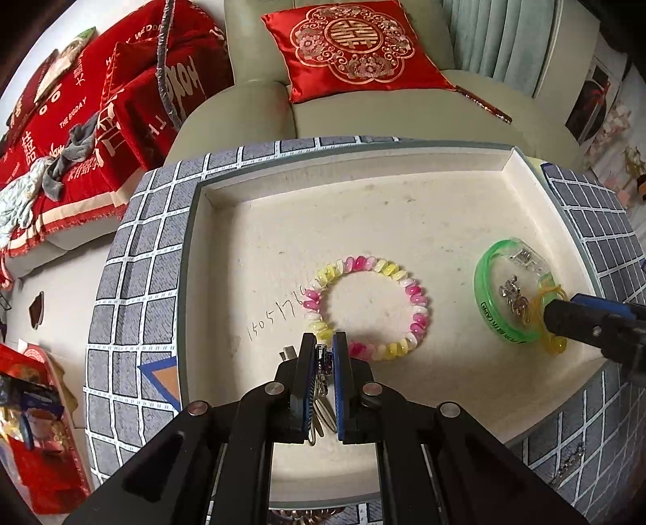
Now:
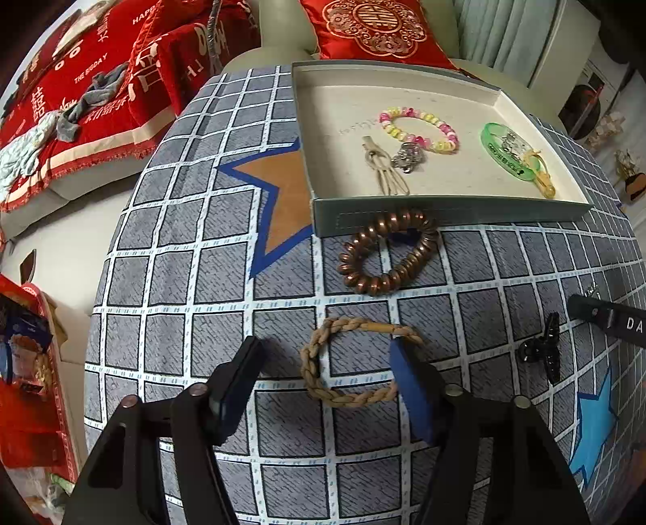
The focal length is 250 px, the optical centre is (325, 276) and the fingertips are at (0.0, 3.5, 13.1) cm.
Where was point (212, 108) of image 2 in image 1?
[136, 245]
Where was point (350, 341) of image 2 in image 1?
out of view
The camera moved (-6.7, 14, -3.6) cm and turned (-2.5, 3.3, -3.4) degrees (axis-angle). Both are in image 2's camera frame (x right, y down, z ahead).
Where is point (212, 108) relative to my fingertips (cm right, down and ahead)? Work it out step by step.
In image 1: (136, 245)
Lens distortion: too large to triangulate
Depth by eye ≈ 21.3 cm
Right of the camera ≈ -12.7 cm
Down from the camera ≈ -18.9 cm
Offset = (right, down, depth) - fingertips = (-12.7, -18.9, 21.3) - (0.0, 3.5, 13.1) = (-12.7, -22.4, 8.2) cm
Between the fingers? no
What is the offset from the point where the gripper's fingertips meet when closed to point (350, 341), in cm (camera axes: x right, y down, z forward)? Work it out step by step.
In image 1: out of view, so can't triangulate
Depth by eye ≈ 12.5 cm
Right of the camera ≈ 1.3 cm
Down from the camera ≈ 3.4 cm
Offset = (right, down, depth) - fingertips = (1.3, 3.4, 12.5) - (0.0, 3.5, 13.1) = (1.3, -0.1, -0.6) cm
Between the fingers? yes
